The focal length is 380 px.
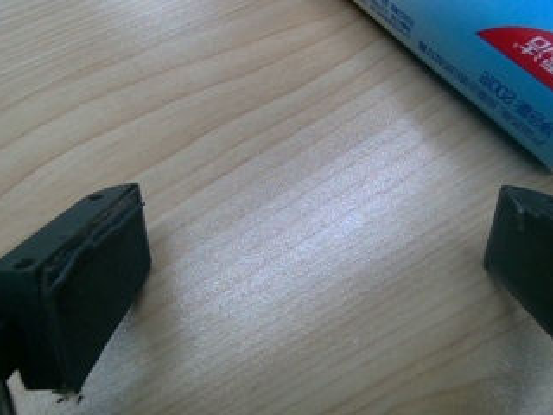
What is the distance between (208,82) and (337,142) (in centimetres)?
4.8

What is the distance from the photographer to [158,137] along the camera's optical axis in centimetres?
11.7

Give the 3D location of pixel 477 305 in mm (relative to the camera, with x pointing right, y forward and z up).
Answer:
(53, 96, -26)

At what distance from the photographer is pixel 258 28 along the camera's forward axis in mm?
135

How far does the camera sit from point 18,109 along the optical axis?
0.402 ft

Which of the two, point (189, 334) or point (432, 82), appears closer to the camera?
point (189, 334)

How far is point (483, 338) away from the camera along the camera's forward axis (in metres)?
0.093

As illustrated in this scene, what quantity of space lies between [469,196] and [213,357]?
8.4 cm

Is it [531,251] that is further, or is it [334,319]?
[334,319]

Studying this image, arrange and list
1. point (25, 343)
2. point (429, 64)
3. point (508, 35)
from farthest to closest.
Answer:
1. point (429, 64)
2. point (508, 35)
3. point (25, 343)

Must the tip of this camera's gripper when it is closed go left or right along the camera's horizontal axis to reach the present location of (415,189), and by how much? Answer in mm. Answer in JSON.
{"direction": "right", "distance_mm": 26}

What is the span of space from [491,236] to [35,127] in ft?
0.442

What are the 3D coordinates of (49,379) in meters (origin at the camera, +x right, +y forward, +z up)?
(-0.036, 0.060, -0.027)

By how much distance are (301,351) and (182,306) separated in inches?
1.28

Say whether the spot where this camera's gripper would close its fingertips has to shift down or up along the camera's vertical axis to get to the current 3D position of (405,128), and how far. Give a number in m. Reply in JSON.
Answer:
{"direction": "up", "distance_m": 0.027}

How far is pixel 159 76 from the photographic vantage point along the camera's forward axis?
12.7 cm

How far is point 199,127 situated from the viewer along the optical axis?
4.67 inches

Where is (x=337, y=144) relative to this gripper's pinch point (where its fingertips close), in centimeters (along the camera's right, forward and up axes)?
(0.4, 0.5, 2.2)

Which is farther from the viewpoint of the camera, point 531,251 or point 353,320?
point 353,320

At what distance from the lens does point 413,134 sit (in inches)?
4.59

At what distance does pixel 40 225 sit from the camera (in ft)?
0.351

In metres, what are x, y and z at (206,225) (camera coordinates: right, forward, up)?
(-0.019, 0.106, -0.005)

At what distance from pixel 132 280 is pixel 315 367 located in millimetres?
48

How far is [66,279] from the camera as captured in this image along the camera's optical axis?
0.200 ft

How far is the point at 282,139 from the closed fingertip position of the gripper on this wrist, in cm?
2.7

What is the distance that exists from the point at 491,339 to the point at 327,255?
1.84 inches

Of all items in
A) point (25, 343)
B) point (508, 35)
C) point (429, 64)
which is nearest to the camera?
point (25, 343)
